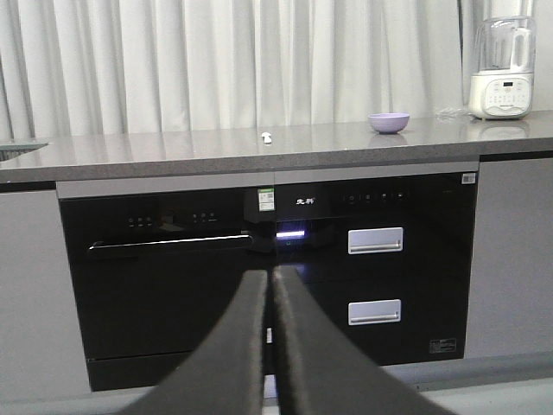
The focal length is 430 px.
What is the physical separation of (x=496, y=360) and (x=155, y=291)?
3.691ft

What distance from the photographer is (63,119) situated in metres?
1.782

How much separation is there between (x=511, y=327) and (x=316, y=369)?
5.175 feet

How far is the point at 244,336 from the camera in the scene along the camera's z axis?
8.2cm

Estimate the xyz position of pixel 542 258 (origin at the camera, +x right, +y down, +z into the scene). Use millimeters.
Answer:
(845, 213, 1317)

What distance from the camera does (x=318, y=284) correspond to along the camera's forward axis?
4.232 ft

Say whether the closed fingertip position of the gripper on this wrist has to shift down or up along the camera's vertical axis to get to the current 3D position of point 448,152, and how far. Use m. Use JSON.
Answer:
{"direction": "up", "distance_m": 0.131}

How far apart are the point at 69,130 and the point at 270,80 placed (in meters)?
0.864

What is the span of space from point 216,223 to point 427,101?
110.9cm

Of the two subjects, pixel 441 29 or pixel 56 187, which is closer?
pixel 56 187

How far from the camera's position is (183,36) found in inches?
66.34

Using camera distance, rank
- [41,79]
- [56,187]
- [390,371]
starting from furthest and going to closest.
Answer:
[41,79] → [390,371] → [56,187]

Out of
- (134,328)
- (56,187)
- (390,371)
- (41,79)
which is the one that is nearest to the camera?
(56,187)

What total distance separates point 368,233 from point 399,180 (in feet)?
0.584

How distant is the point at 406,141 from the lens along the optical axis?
1250 mm

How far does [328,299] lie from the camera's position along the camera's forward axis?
4.287ft

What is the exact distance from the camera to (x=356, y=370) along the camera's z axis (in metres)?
0.071

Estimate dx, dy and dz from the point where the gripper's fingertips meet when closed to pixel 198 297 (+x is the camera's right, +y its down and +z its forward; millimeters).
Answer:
(-203, 294, 1145)

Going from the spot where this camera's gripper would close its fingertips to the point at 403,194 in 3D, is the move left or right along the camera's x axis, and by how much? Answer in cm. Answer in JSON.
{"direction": "right", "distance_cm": 39.6}

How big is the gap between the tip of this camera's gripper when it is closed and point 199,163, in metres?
1.058

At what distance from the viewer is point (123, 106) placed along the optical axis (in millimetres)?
1777

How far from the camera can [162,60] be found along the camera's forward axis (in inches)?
66.44

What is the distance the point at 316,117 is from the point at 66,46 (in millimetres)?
1035

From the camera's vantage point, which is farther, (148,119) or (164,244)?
(148,119)

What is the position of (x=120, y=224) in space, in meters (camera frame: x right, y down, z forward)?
(-0.408, 0.099, 1.191)

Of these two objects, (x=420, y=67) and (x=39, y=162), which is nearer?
(x=39, y=162)

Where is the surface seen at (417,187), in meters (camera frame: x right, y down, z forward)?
(0.434, -0.005, 1.230)
